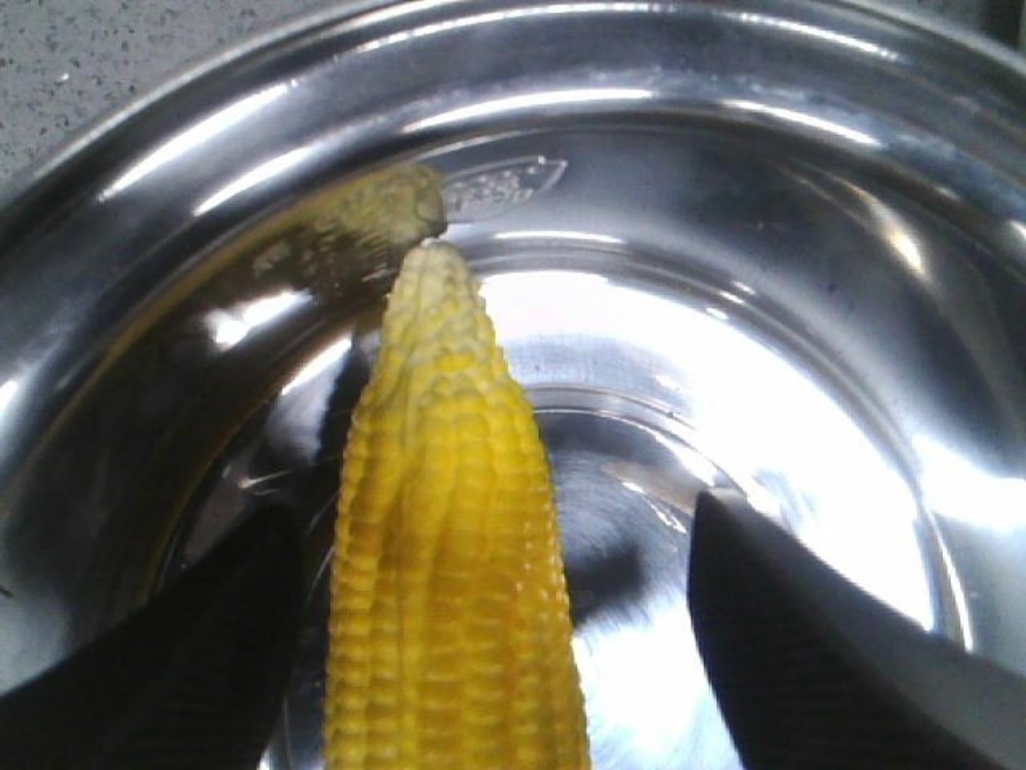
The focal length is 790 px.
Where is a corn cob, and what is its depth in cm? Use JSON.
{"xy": [454, 674], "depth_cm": 12.7}
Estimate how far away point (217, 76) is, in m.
0.107
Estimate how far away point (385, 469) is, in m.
0.135
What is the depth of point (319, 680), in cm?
15.8
